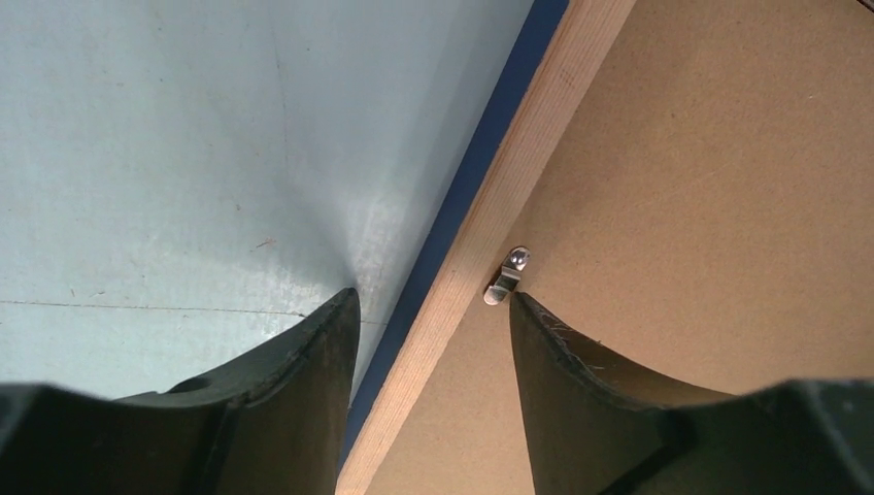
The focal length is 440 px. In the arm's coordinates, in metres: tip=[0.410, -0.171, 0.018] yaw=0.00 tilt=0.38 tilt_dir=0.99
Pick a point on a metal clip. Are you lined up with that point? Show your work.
Metal clip: pixel (506, 278)
Spot straight below the gripper: (434, 302)
Offset right in the picture ≈ 0.027 m
Offset up in the picture ≈ 0.003 m
Picture right, in the arm's axes = (cos(yaw), sin(yaw)) = (cos(0.00), sin(0.00)) = (1.000, 0.000)
Picture up, in the arm's axes = (-sin(yaw), cos(yaw)) = (0.000, 1.000)
Move = offset right · picture right + offset up · picture up = 0.027 · (1.000, 0.000) + 0.003 · (0.000, 1.000) = (0.027, 0.003) m
New position = tip + move = (0.410, -0.171) + (0.027, 0.003) = (0.437, -0.168) m
Distance to move = √(0.027² + 0.003²) = 0.027 m
Lined up (within 0.02 m)? 0.027 ≥ 0.02, so no
